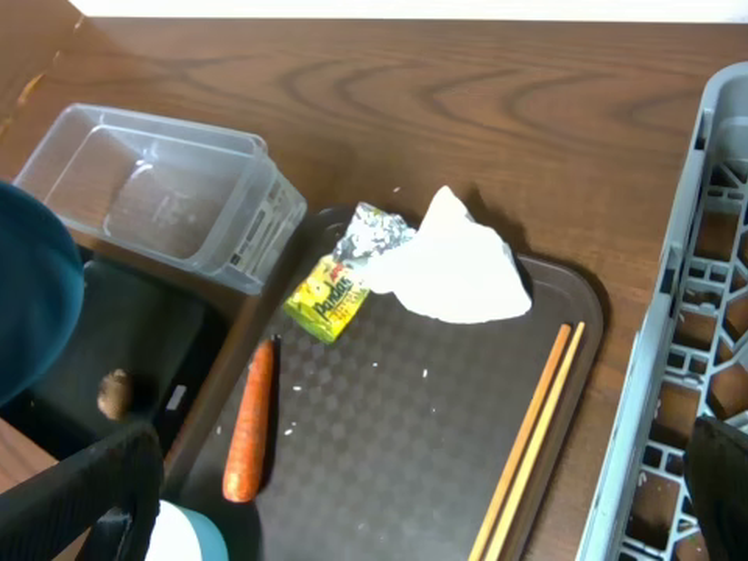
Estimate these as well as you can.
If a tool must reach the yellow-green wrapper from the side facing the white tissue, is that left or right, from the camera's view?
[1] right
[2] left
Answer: 1
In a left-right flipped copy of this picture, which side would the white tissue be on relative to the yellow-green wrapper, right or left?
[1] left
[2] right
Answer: 1
